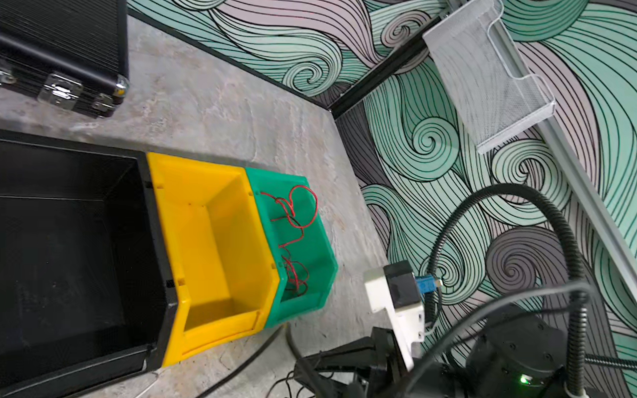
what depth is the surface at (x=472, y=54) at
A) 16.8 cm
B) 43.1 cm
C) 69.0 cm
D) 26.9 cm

C

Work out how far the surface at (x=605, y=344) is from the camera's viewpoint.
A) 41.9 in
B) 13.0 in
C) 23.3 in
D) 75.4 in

C

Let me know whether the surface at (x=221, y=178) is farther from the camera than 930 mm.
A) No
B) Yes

A

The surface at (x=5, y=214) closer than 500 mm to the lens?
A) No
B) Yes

B

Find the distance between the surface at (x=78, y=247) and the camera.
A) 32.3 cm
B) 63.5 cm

A

